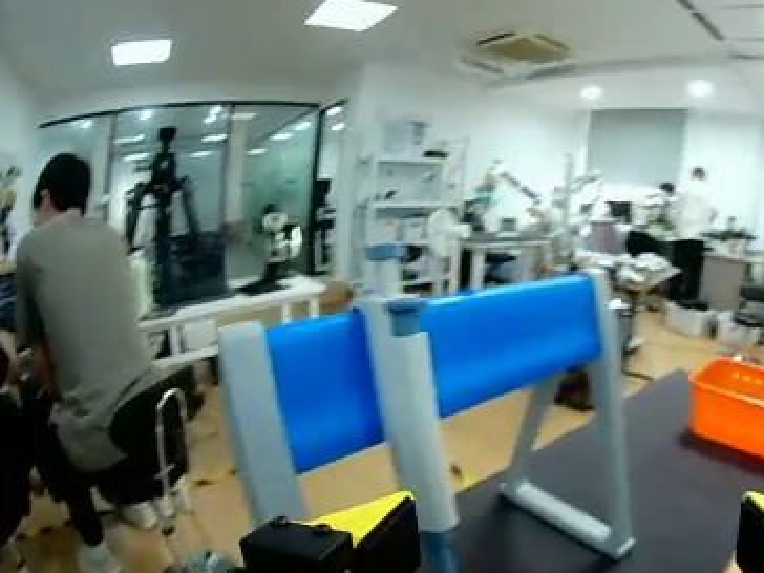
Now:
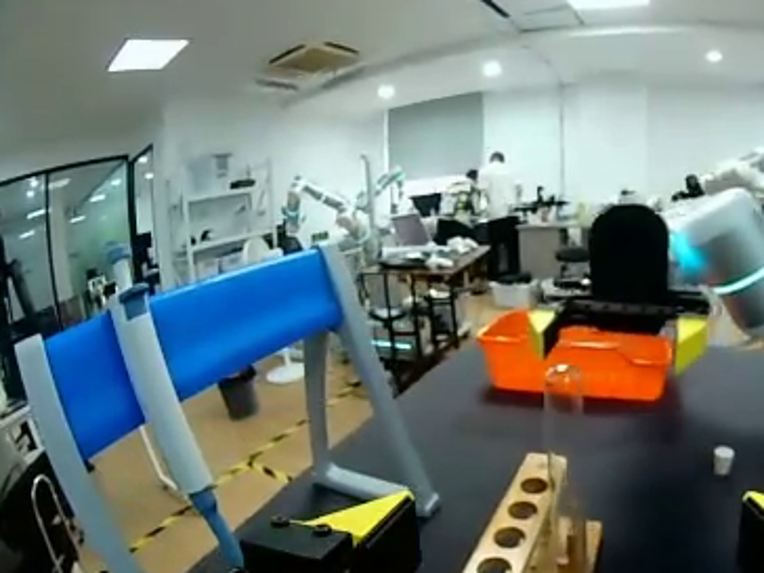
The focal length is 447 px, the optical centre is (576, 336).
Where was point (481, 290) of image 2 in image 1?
[656, 307]
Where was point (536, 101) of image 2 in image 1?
[738, 129]
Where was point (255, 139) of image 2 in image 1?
[453, 114]
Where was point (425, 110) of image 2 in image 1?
[625, 116]
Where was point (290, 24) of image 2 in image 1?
[500, 10]
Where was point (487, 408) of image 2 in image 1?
[684, 452]
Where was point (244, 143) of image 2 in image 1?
[442, 116]
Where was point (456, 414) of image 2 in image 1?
[653, 452]
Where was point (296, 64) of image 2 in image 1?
[504, 50]
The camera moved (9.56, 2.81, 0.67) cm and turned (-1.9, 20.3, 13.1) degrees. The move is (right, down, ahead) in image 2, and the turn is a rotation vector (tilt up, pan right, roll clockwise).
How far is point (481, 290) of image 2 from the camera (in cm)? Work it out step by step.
Same point in image 1: (656, 307)
Lens distortion: small
Corrected for the turn = (656, 307) rotated by (1.9, -20.3, -13.1) degrees = (487, 293)
Shift in x = 487 - 481 = 6 px, too small to triangulate
Estimated depth: about 483.9 cm
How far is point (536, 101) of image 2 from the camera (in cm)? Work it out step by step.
Same point in image 1: (738, 129)
Lens distortion: too large to triangulate
Estimated depth: about 503.8 cm
